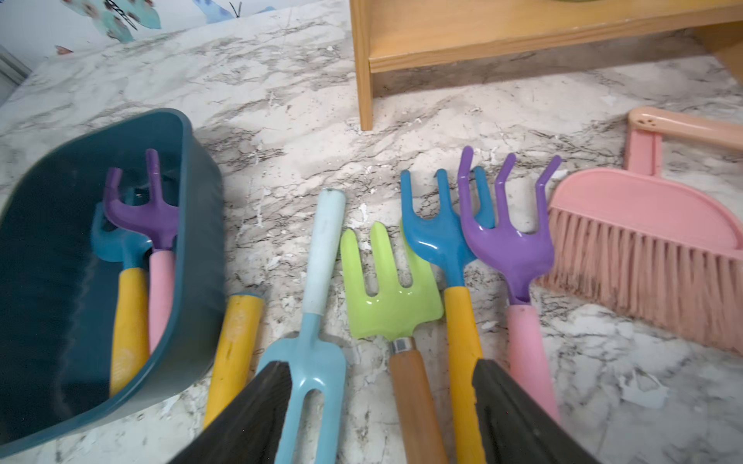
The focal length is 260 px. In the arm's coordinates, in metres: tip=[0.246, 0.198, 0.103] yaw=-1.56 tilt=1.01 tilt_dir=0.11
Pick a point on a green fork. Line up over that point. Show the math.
Green fork: pixel (388, 314)
Going straight down, the gripper lands at: (394, 386)
Offset right in the image ≈ -0.004 m
Offset up in the image ≈ 0.043 m
Image right, in the arm's axes = (cos(yaw), sin(yaw)) = (cos(-1.56), sin(-1.56)) = (0.011, -1.000)
Image up, in the arm's axes = (-sin(yaw), cos(yaw)) = (1.000, 0.011)
Move = offset right × image right + offset up × image up = -0.004 × (0.011, -1.000) + 0.043 × (1.000, 0.011) = (0.043, 0.004) m
Goal = tip + move = (0.246, 0.198) + (0.043, 0.004) = (0.289, 0.202) m
Length of the move = √(0.043² + 0.004²) = 0.043 m
Lined up before moving (within 0.02 m)? 0.043 ≥ 0.02, so no
